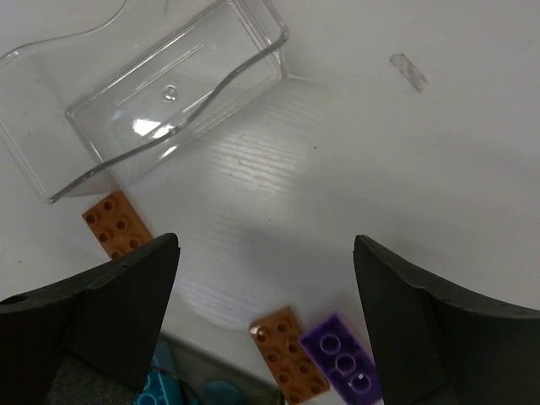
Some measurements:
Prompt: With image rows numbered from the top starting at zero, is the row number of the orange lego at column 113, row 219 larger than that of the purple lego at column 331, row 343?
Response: no

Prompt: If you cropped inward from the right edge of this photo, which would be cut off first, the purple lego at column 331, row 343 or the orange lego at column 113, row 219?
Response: the purple lego

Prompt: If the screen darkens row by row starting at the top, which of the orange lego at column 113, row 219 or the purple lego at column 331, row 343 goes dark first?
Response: the orange lego

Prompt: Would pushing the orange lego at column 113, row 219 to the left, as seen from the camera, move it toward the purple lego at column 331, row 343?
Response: no

